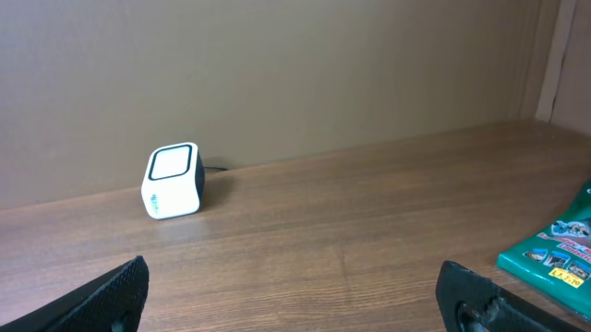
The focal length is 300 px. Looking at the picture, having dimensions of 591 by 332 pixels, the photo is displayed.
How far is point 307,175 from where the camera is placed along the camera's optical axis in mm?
558

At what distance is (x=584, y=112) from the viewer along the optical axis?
0.554 metres

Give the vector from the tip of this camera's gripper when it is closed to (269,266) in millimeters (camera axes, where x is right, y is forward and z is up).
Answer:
(-29, 269, -88)

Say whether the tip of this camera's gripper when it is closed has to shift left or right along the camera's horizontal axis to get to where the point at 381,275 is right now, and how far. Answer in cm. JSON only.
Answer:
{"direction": "right", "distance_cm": 9.7}

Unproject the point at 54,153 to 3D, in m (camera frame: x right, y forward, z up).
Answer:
(-0.481, 0.600, 0.023)

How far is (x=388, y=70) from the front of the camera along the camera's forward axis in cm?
58.1

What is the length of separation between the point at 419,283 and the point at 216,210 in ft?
1.066

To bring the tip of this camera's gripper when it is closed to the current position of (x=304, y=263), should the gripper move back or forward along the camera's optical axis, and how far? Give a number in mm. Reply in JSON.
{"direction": "forward", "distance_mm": 264}

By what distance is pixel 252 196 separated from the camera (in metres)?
0.522

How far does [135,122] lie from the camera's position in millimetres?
586

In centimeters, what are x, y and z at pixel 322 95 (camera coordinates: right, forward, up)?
(5.9, 59.2, 13.7)

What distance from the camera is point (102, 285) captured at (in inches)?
2.91

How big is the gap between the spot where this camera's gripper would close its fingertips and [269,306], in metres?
0.246

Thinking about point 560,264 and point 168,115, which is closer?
point 560,264

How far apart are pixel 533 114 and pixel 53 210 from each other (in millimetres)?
1024

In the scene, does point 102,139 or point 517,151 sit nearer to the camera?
point 517,151

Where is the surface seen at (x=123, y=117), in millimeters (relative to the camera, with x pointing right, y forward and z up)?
(-331, 581, 92)

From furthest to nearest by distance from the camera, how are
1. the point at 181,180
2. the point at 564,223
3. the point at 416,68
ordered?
the point at 416,68, the point at 181,180, the point at 564,223

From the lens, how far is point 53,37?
513 mm

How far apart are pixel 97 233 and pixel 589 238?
64.9 centimetres

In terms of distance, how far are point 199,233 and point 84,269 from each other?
0.160m

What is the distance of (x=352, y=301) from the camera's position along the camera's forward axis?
0.989 feet

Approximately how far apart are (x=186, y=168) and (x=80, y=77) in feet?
0.890

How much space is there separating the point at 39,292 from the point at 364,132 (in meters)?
0.587

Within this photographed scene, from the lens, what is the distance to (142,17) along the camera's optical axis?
0.510m

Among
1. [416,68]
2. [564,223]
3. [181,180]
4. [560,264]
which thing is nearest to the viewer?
[560,264]

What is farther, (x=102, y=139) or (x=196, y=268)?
(x=102, y=139)
